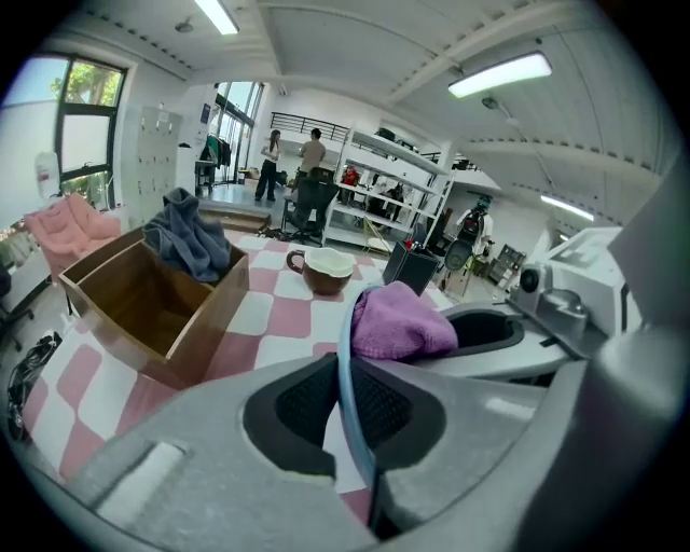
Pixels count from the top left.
The spot at pixel (328, 332) is how far from the camera?

Estimated at 9.6 inches.

The dark cloth located at (191, 236) is how far from the camera?

Estimated at 5.9 inches.

The spot at pixel (331, 145) is how far from the camera?

Estimated at 168.4 inches.

The spot at pixel (346, 151) is how far from the camera?

Estimated at 79.6 inches.

The spot at pixel (222, 352) is how far from the camera?

Estimated at 6.6 inches.

The spot at pixel (225, 146) is how far from the camera?

Estimated at 120.0 inches.

